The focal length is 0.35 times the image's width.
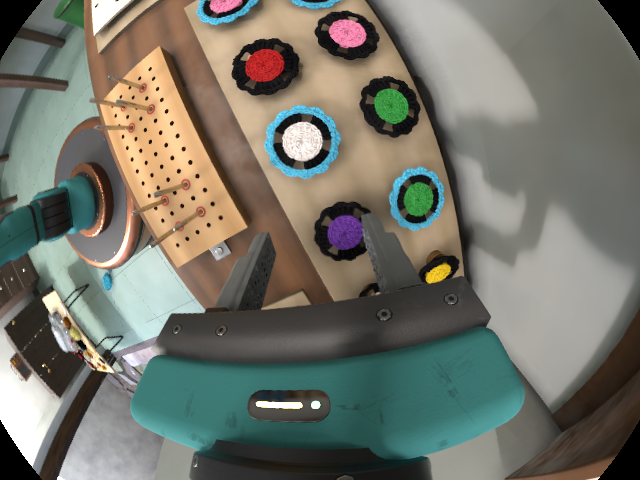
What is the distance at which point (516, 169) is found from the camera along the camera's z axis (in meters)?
0.140

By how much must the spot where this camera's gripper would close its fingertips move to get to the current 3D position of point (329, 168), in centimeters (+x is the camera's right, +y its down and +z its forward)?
(1.2, -7.2, 7.1)

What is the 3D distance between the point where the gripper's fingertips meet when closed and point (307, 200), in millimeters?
91

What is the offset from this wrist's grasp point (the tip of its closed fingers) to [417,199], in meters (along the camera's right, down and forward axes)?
(0.111, -0.042, 0.075)

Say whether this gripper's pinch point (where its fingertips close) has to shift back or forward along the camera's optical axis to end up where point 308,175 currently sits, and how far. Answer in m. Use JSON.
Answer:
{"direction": "forward", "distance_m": 0.057}

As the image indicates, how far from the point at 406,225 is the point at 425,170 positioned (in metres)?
0.066

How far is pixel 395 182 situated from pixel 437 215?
70 mm

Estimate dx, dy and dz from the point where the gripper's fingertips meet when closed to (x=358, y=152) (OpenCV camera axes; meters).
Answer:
(0.043, -0.090, 0.068)

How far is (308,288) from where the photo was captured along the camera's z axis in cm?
28.4

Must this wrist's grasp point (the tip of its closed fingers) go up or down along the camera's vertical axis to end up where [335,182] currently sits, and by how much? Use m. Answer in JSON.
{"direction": "up", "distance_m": 0.058}

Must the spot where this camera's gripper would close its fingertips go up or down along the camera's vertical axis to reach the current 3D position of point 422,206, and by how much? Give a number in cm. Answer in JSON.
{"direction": "up", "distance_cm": 3.5}

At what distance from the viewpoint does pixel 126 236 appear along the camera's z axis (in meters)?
0.538

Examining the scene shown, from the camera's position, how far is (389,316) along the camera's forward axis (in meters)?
0.056

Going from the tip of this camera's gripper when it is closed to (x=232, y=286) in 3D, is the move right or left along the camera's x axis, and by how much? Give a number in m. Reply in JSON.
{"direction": "left", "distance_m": 0.041}

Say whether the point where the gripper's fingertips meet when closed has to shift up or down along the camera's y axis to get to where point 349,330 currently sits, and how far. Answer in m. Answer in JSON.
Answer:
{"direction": "down", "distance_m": 0.027}

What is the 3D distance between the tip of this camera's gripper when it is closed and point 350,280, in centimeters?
14.0

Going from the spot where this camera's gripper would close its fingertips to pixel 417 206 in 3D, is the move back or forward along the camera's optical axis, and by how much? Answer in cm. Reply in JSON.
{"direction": "forward", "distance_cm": 7.7}

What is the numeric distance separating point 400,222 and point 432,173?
68 mm

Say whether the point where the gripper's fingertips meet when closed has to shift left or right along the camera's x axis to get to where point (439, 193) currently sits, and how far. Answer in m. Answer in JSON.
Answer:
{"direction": "right", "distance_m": 0.140}

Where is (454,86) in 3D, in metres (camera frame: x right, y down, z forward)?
(0.139, -0.159, 0.160)
